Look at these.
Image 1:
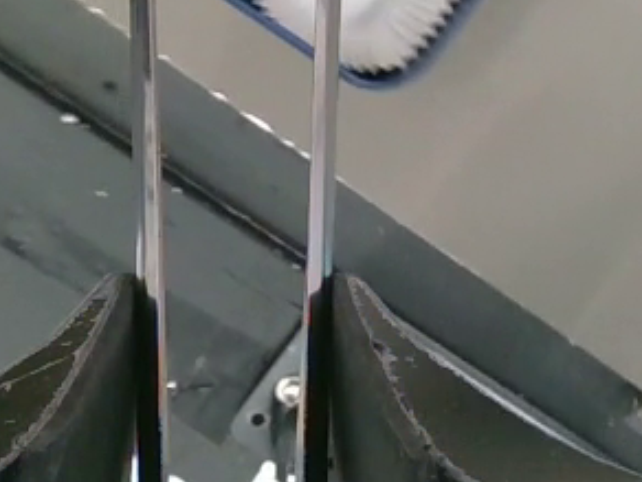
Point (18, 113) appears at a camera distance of 33.5 centimetres.
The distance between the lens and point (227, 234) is 36.4 centimetres.
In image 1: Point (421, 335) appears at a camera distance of 40.0 centimetres.
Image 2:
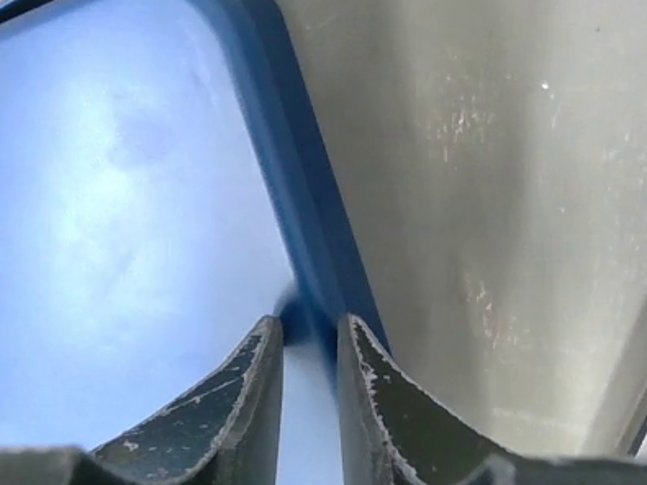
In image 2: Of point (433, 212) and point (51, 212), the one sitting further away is point (433, 212).
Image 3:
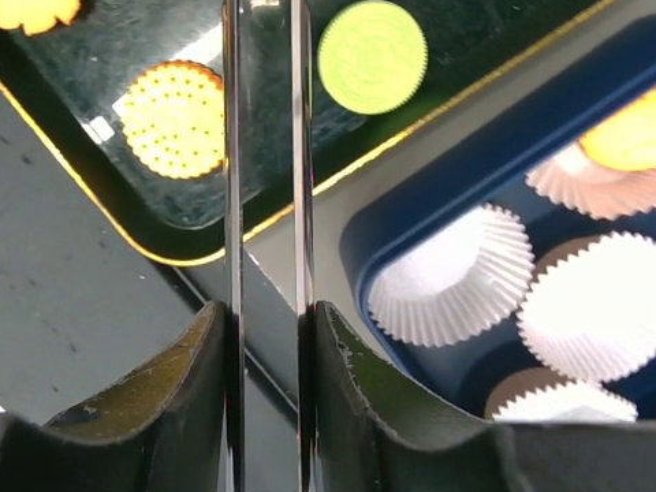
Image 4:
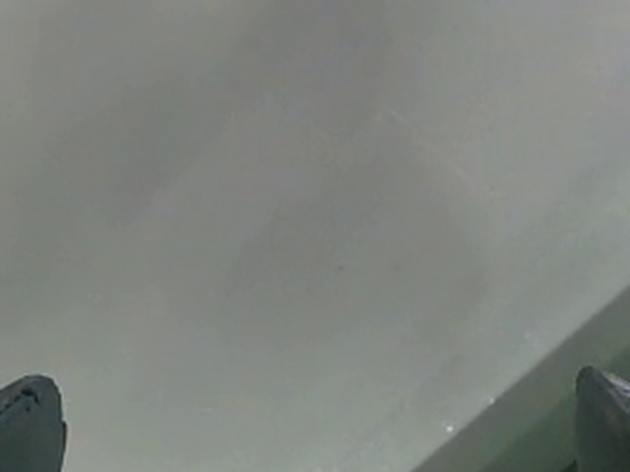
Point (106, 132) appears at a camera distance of 17.3 centimetres.
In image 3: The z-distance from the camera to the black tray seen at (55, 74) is 21.6 centimetres.
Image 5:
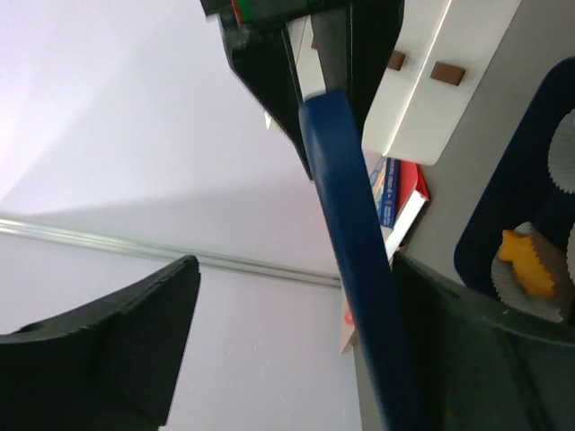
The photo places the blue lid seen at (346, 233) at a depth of 8.7 centimetres.
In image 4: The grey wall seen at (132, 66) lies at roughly 17.1 centimetres from the camera.
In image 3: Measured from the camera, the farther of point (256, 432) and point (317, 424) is point (256, 432).
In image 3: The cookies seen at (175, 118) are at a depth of 21.7 centimetres.
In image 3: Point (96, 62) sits 21.6 centimetres from the camera.
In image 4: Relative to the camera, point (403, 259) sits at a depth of 17.9 centimetres.
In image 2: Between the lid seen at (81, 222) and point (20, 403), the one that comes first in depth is the lid seen at (81, 222).
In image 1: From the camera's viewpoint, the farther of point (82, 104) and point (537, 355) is point (537, 355).
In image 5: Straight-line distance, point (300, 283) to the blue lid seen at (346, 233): 86.4 centimetres.
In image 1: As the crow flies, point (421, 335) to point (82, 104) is 18.2 centimetres.
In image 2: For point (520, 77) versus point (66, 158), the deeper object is point (520, 77).
